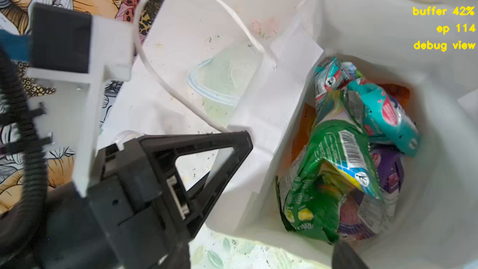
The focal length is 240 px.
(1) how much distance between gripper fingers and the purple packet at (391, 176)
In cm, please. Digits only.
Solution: 21.8
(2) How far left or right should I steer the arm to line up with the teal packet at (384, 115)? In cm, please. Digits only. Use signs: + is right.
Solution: 12.0
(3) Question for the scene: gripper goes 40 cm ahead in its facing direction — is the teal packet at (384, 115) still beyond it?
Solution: no
